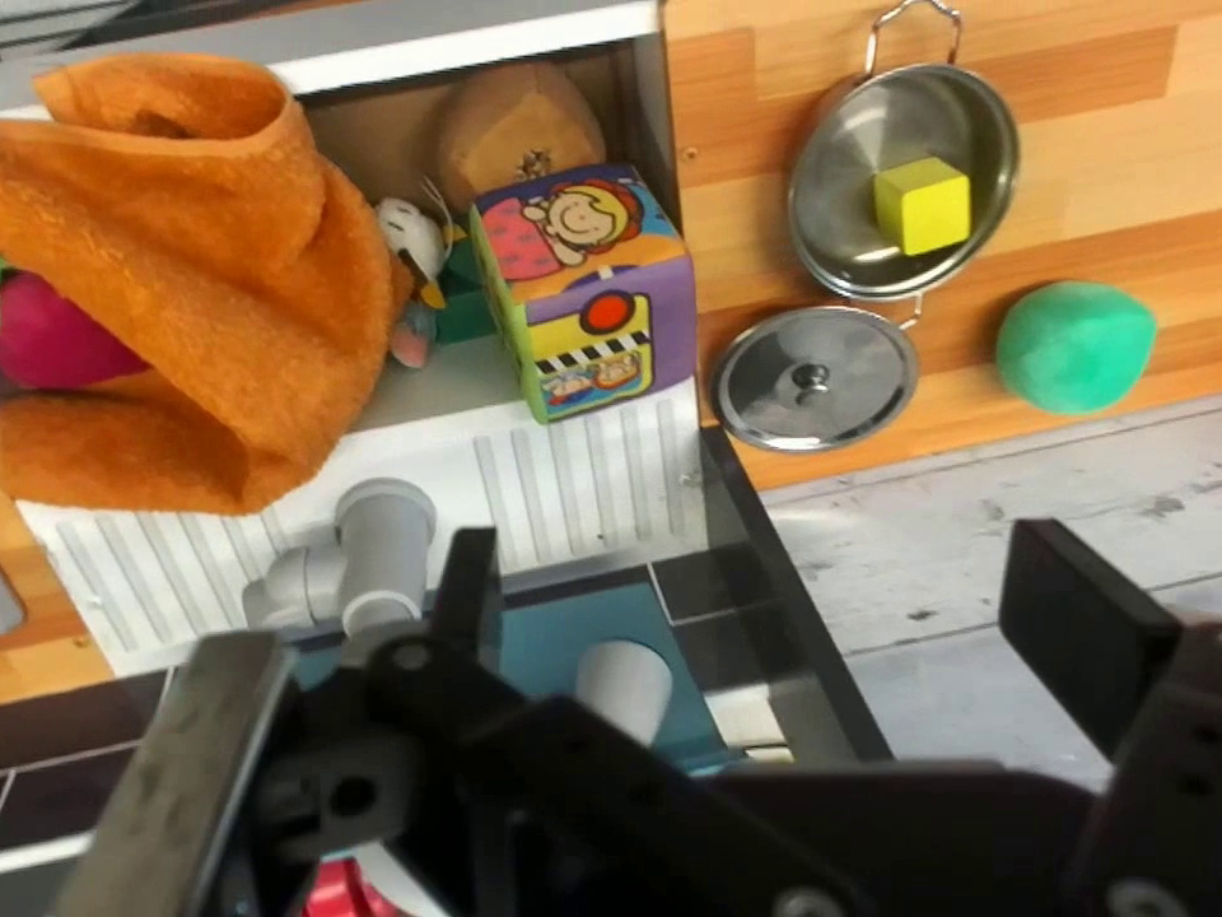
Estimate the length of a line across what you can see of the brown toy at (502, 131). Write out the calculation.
Real size ≈ 7.4 cm
Opposite edges: (436, 155), (586, 102)
Apparent size = √((586 - 436)² + (155 - 102)²) = 159 px
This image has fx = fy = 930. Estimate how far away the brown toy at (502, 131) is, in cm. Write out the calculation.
Depth = focal length × real size / apparent size = 930 × 7.4 / 159 = 43.3 cm
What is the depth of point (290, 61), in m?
0.367
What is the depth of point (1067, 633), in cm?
14.4
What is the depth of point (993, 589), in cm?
43.2
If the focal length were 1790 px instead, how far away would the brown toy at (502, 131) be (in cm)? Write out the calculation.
Depth = focal length × real size / apparent size = 1790 × 7.4 / 159 = 83.3 cm
